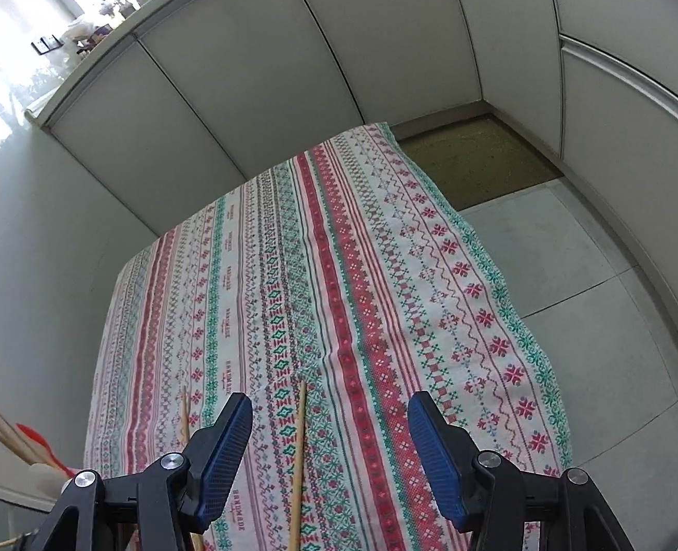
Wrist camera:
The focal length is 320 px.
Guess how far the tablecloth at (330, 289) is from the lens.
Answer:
332 millimetres
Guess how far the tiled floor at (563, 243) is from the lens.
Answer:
593 millimetres
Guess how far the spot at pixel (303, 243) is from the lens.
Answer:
386 millimetres
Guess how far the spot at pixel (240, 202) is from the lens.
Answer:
509 millimetres
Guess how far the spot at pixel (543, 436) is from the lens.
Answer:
178 millimetres
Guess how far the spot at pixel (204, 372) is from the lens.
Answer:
338 millimetres
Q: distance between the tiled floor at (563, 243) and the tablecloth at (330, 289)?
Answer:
587 millimetres
